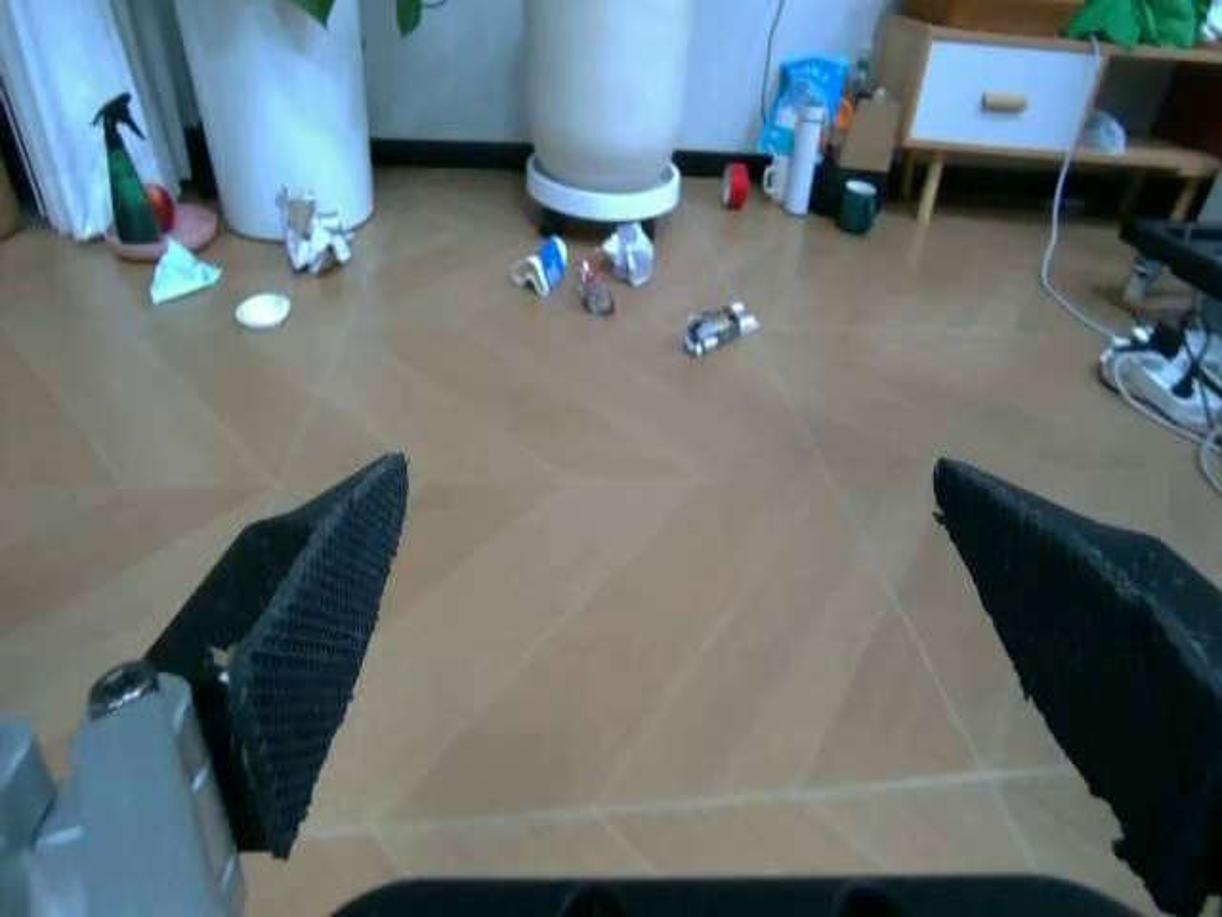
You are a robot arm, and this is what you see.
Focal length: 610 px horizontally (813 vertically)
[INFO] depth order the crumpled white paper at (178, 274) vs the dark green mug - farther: dark green mug
